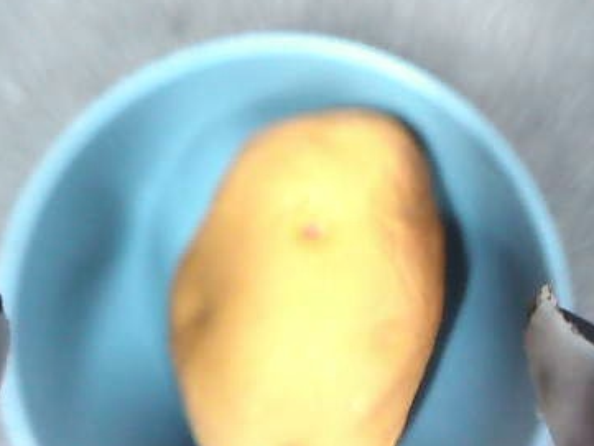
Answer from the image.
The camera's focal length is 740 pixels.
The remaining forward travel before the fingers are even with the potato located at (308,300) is 1.9 centimeters.
